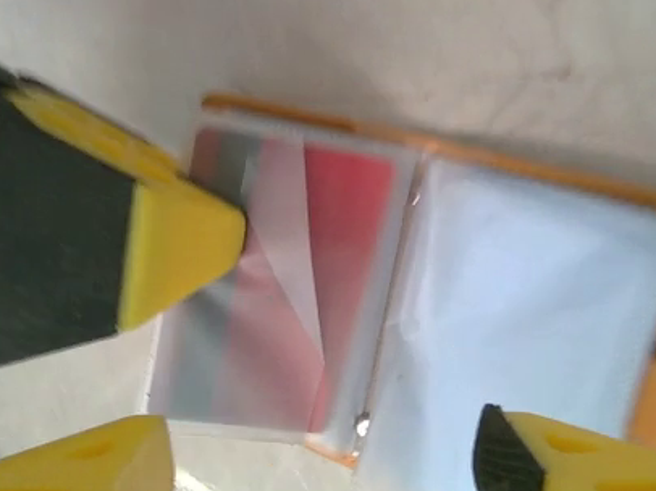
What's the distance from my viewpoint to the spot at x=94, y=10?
0.239m from the camera.
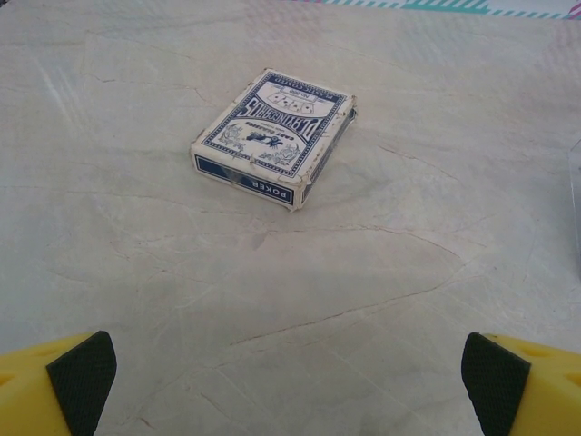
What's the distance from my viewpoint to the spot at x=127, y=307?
0.156m from the camera.
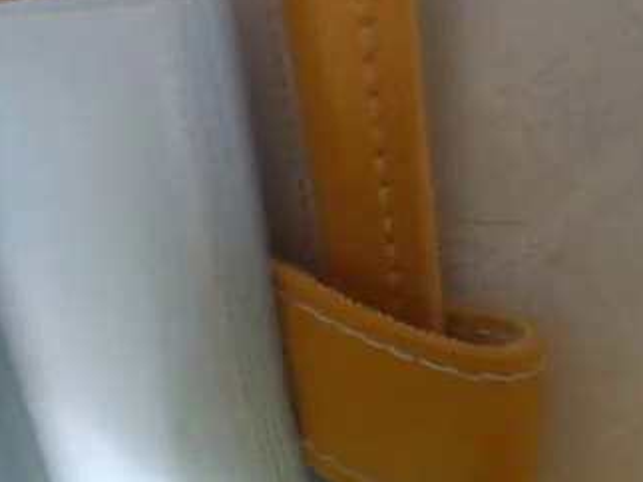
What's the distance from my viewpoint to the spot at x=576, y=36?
0.070m from the camera.
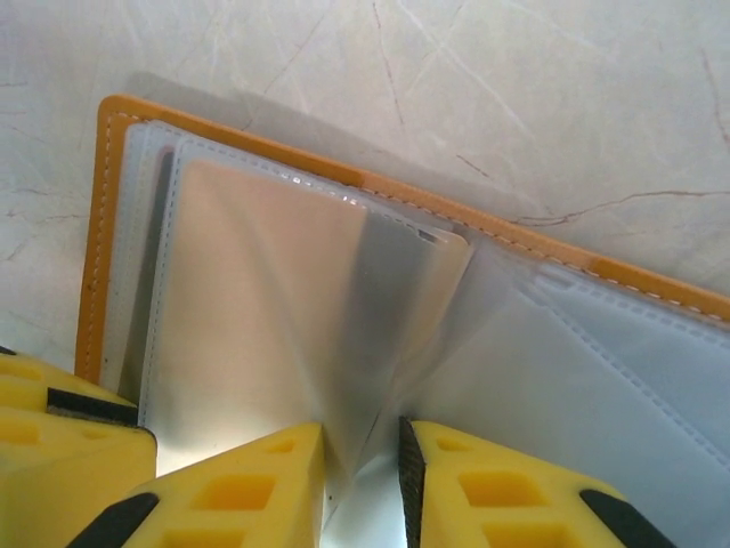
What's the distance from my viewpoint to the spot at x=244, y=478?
0.070m from the camera.
